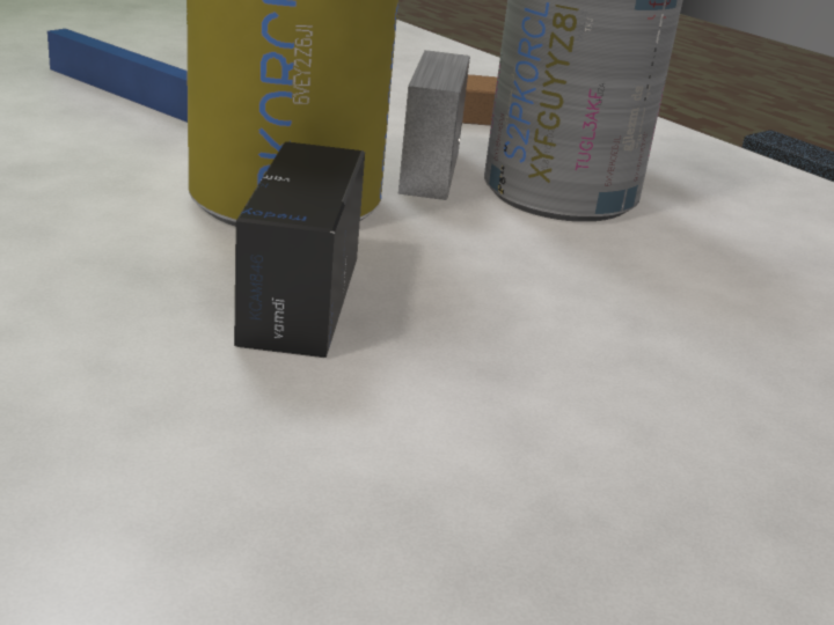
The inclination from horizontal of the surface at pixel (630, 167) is 90°.
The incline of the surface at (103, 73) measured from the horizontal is 90°.
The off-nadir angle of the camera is 62°.
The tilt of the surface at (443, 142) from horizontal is 90°.
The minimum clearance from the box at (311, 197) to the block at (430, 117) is 69 mm.
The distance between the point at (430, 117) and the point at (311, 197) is 118 mm.
